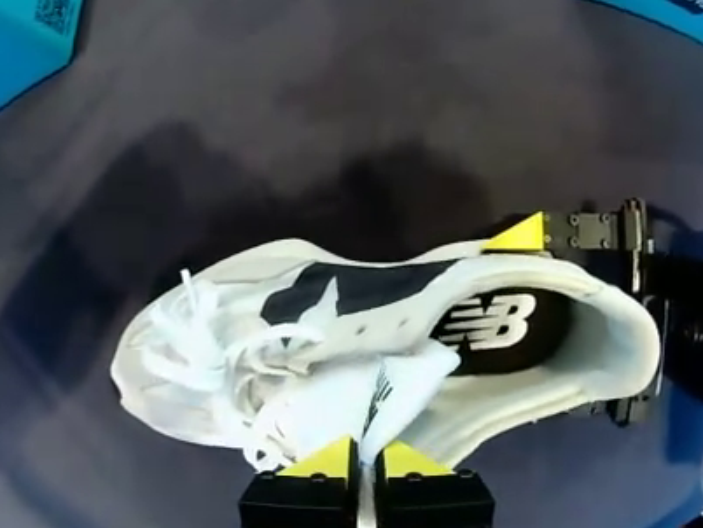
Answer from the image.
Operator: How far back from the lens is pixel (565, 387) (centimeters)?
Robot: 14.6 cm.
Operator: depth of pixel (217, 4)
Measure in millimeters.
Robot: 205 mm.
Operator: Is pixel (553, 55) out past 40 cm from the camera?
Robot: No.
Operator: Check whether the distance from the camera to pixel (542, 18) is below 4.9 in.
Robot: No.
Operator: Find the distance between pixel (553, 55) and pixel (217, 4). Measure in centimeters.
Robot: 24.3 cm.
